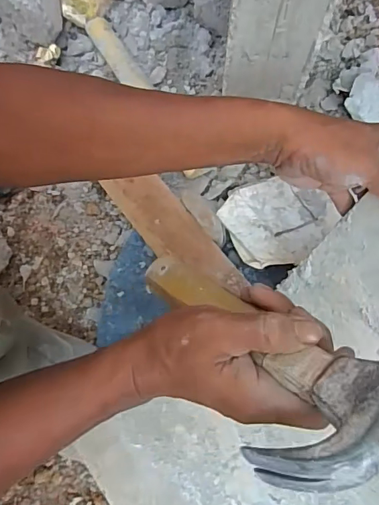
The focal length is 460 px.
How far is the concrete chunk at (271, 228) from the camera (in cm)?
59.1
